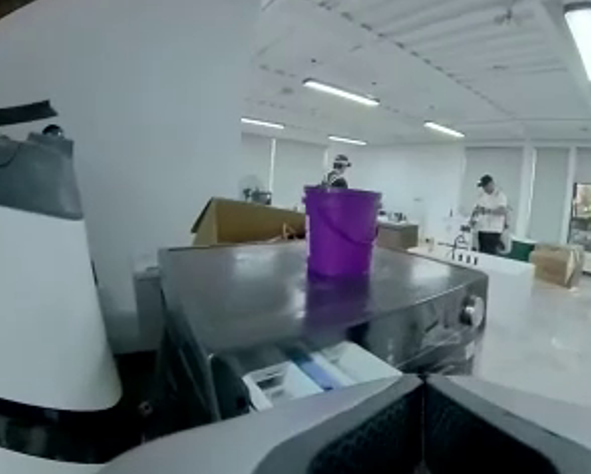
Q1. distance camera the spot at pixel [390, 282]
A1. 22.5 inches

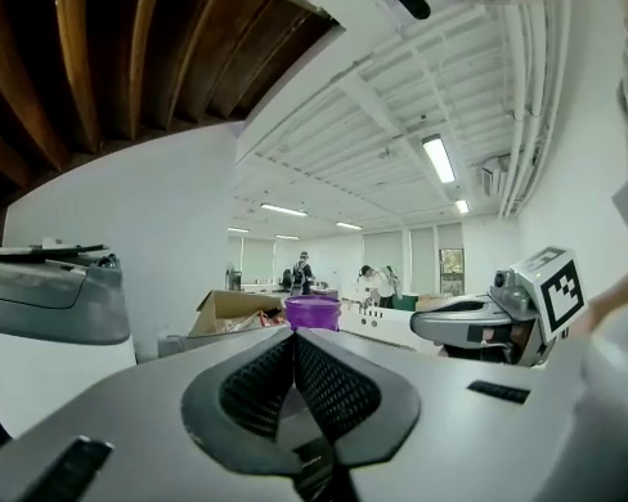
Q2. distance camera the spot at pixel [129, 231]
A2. 39.1 inches

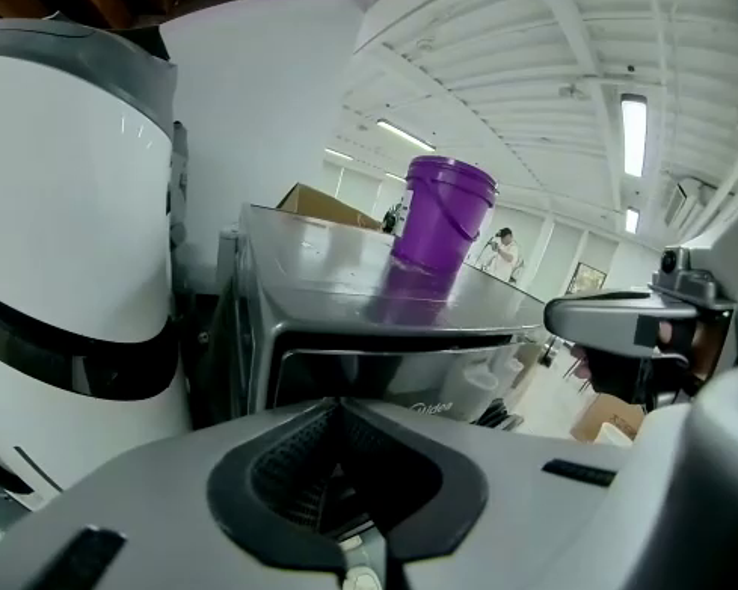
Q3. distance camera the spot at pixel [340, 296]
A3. 5.6 inches

